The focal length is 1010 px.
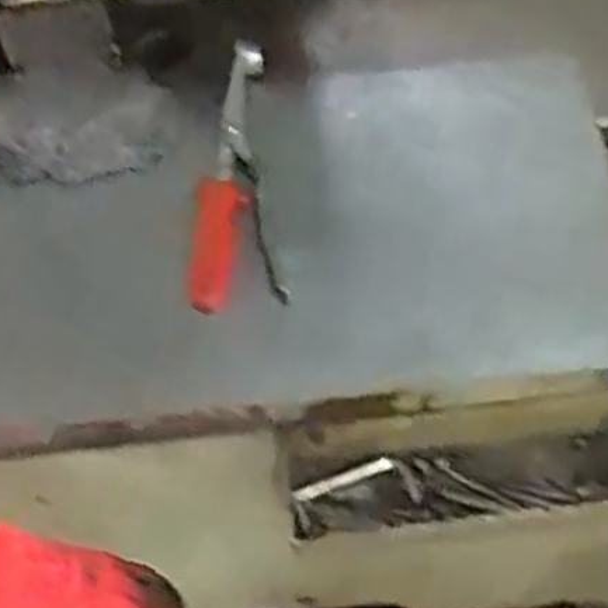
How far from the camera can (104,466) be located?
2.948 ft

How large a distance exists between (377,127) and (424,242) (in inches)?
3.55

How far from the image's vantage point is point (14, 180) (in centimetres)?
69.7

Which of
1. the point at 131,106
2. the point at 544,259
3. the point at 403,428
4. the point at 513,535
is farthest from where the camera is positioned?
the point at 513,535

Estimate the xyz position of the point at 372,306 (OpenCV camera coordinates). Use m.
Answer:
(0.041, 0.002, 0.605)

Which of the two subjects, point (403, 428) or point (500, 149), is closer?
point (500, 149)

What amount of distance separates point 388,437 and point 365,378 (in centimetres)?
21.9

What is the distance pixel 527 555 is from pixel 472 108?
1.903 ft

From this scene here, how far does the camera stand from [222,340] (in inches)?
25.08

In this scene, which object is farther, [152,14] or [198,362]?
[152,14]

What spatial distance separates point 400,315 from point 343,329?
36mm

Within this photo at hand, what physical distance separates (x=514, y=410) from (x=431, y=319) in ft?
0.640

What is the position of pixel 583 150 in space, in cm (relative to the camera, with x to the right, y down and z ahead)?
(18.3, -10.0, 65.7)

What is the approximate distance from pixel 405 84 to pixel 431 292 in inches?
6.63

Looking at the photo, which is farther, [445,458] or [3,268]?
[445,458]

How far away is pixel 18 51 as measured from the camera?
680 millimetres

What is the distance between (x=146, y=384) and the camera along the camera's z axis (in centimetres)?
64.9

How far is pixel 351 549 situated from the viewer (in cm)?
106.6

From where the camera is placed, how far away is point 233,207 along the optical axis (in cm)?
65.6

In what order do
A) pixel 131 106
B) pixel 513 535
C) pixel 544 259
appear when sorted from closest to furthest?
pixel 544 259 → pixel 131 106 → pixel 513 535

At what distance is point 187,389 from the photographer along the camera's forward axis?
2.102ft

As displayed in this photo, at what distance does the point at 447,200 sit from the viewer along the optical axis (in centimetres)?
64.4

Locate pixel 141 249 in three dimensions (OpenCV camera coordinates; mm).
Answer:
(-109, -37, 681)
